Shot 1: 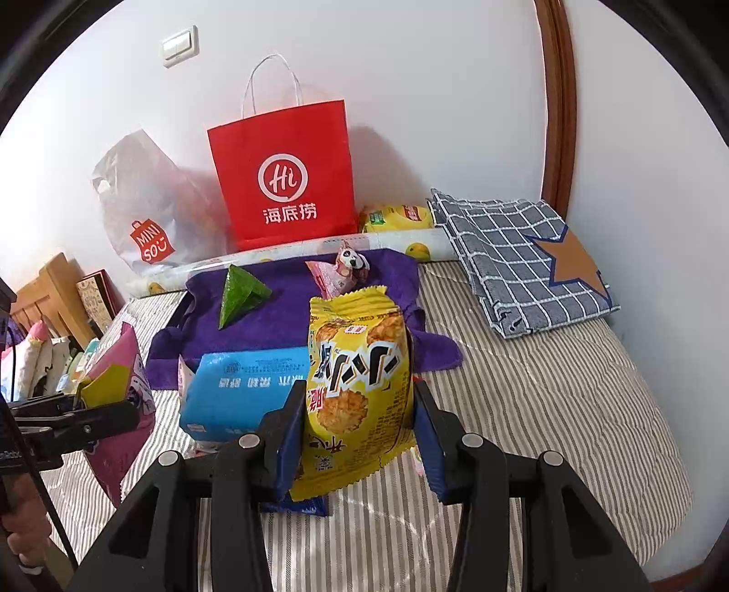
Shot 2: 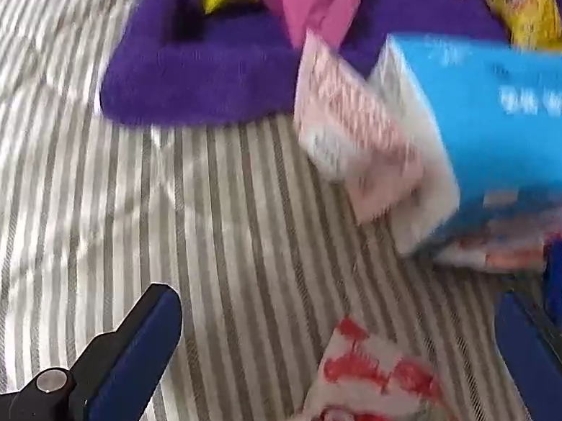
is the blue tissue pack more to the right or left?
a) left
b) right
b) right
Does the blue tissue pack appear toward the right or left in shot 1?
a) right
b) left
b) left
